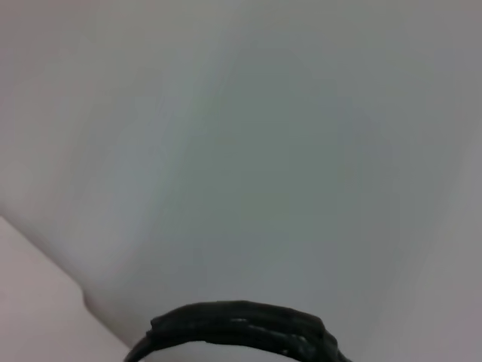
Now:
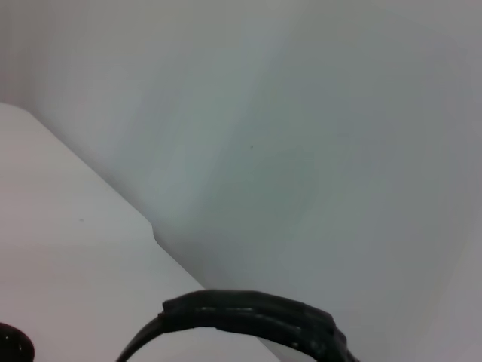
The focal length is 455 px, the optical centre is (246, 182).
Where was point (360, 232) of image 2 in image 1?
[291, 299]
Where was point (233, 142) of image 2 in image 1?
[161, 204]
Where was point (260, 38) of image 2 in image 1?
[183, 98]
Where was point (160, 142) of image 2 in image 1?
[86, 200]
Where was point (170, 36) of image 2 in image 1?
[91, 91]
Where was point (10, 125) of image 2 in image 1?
out of view
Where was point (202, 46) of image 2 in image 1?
[125, 103]
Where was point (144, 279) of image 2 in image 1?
out of view
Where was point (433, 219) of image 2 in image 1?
[358, 286]
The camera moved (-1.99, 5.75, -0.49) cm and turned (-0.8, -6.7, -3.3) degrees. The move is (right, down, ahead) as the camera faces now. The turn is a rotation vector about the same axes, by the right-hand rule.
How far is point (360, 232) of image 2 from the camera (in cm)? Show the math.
In image 1: (291, 299)
Lens distortion: small
Without the rotation = (291, 299) rotated by (0.8, 6.7, 3.3) degrees = (339, 298)
Parallax in y = 298 - 232 = 66 px
Pixels from centre = 298 - 182 = 116 px
Depth = (focal length · move down - pixels from centre · move ahead) / parallax = (455 · 5.75 - 116 · (-0.49)) / 66 = (2616.25 - (-56.84)) / 66 = 2673.09 / 66 = 40.5 cm
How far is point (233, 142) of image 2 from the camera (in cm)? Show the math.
In image 1: (161, 204)
Lens distortion: small
Without the rotation = (161, 204) rotated by (0.8, 6.7, 3.3) degrees = (214, 194)
Parallax in y = 194 - 142 = 52 px
Pixels from centre = 194 - 182 = 12 px
Depth = (focal length · move down - pixels from centre · move ahead) / parallax = (455 · 5.75 - 12 · (-0.49)) / 52 = (2616.25 - (-5.88)) / 52 = 2622.13 / 52 = 50.4 cm
